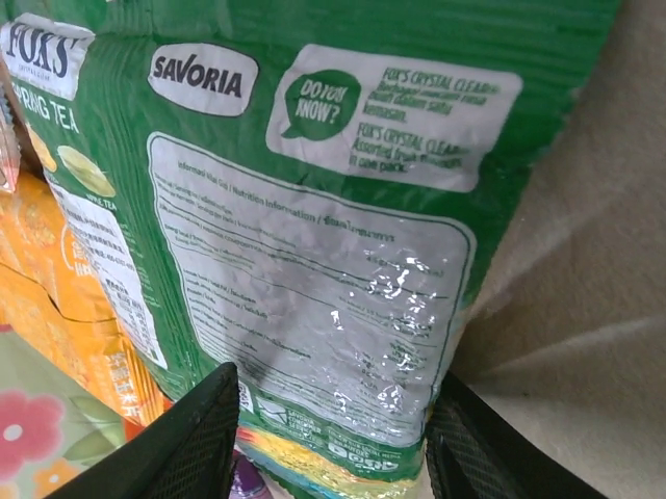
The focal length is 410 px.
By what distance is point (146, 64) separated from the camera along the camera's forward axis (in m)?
0.063

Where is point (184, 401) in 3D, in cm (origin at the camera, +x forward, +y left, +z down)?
(7.6, 2.7, 2.9)

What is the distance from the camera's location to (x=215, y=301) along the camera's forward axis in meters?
0.084

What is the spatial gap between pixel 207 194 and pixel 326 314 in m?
0.028

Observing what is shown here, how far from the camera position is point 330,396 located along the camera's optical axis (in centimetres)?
8.0

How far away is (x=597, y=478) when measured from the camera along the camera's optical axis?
0.267ft

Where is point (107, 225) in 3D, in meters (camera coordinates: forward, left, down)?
(0.098, 0.054, -0.005)

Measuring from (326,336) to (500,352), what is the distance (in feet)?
0.111

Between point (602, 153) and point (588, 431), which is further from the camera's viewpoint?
point (588, 431)

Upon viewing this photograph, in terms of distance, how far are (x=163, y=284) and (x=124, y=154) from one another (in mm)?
33

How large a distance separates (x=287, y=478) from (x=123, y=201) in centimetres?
9.1

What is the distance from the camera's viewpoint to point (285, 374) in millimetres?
84

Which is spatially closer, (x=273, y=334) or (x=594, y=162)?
(x=594, y=162)

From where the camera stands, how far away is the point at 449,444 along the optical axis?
0.259 ft

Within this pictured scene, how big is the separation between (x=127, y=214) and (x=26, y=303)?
183 millimetres

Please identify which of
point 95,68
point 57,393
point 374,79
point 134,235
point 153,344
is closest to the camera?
point 374,79

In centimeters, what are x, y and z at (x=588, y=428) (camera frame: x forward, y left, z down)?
(7.5, -4.7, 3.4)

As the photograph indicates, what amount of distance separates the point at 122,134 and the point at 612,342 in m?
0.087

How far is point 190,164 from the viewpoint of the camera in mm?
66

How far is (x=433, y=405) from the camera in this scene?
7.9 centimetres

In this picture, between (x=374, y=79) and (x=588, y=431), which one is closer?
(x=374, y=79)

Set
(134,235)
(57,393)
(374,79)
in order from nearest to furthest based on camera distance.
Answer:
(374,79), (134,235), (57,393)

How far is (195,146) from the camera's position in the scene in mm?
63
